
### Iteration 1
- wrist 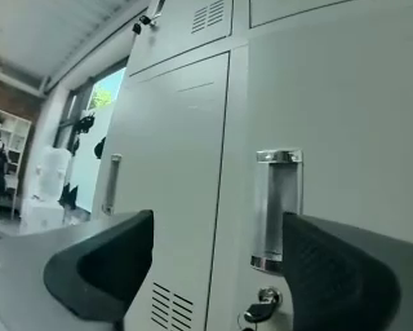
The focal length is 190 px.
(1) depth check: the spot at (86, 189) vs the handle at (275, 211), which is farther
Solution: The spot at (86, 189).
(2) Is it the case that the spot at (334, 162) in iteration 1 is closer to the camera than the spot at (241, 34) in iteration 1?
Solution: Yes.

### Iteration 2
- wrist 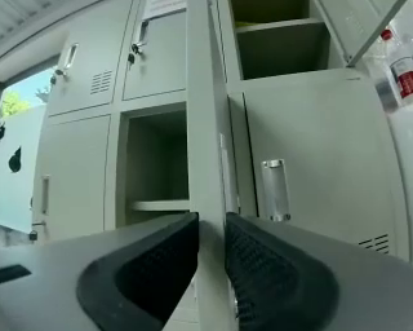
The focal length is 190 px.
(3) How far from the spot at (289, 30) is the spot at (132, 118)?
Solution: 0.505 metres.

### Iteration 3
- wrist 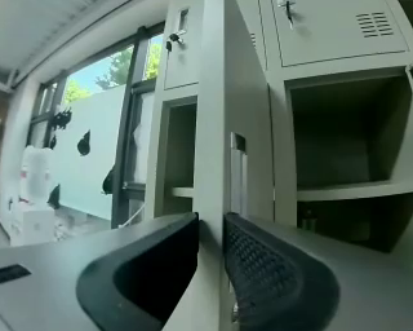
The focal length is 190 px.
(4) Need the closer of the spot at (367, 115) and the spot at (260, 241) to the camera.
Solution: The spot at (260, 241).
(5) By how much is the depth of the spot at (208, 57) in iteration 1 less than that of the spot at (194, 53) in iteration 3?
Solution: 0.171 metres.
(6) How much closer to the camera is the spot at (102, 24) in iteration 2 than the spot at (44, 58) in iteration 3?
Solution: 1.637 metres.
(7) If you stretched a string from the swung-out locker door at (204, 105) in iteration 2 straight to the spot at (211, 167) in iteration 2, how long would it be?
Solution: 0.038 metres.
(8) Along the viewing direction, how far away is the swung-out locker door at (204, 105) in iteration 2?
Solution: 0.116 metres.
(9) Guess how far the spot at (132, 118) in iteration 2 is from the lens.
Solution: 0.472 metres.
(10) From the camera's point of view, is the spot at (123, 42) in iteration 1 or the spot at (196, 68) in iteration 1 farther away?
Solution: The spot at (123, 42) in iteration 1.
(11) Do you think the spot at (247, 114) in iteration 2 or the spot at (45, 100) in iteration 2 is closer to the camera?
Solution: The spot at (247, 114) in iteration 2.
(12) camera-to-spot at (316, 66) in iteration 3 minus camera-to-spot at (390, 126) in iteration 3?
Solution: -0.073 metres.
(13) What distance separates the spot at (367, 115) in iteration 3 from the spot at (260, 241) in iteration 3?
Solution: 0.697 metres.
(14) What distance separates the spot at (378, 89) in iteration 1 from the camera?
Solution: 0.130 metres.
